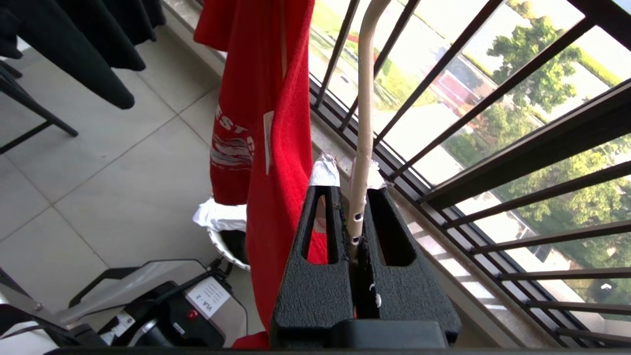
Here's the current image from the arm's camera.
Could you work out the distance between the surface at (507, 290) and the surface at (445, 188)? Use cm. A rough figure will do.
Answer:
37
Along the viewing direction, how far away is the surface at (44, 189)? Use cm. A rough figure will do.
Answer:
116
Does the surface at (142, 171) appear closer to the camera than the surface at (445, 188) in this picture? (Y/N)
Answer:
N
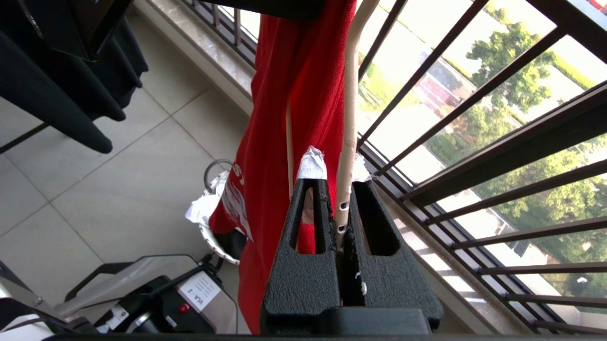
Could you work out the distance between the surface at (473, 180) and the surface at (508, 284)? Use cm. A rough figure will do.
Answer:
41
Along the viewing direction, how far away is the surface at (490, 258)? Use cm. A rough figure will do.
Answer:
93
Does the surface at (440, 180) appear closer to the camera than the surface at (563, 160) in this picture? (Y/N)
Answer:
N
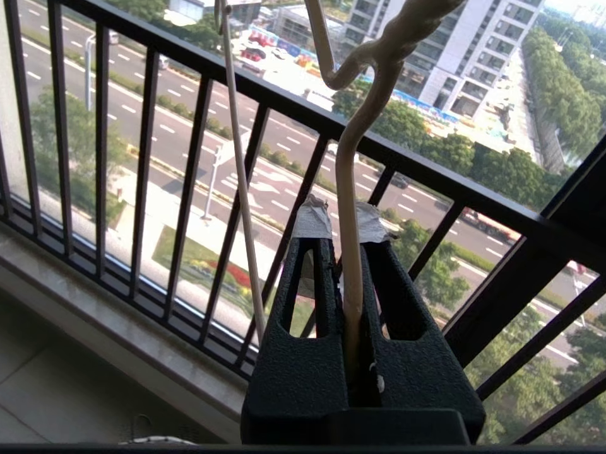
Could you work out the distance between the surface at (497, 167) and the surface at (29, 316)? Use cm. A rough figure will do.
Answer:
129
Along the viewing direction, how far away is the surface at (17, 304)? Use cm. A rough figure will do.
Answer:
121
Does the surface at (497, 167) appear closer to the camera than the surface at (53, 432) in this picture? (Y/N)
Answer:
Y
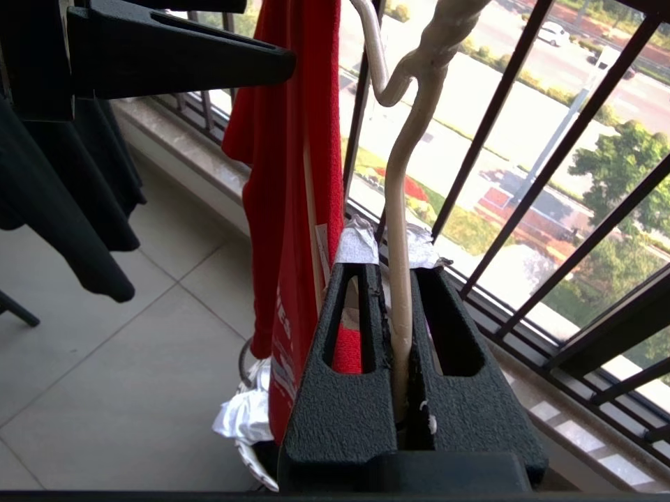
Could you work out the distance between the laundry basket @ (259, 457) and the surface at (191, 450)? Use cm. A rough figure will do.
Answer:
29
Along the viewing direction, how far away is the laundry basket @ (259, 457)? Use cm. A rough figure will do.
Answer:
87
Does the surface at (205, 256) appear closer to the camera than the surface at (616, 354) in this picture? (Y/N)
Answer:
N
